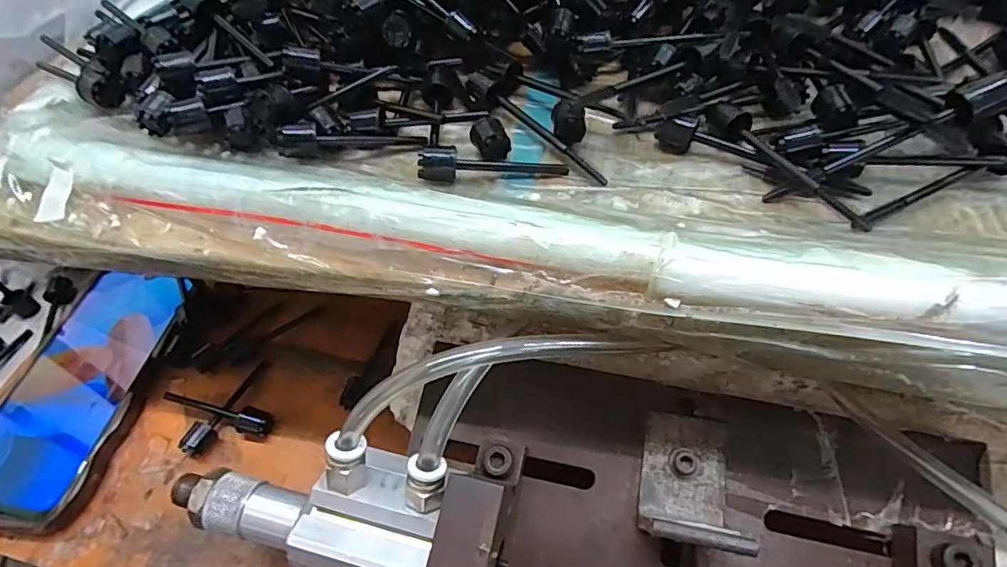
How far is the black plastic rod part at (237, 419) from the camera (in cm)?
31.2
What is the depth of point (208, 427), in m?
0.31
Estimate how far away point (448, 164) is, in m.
0.22
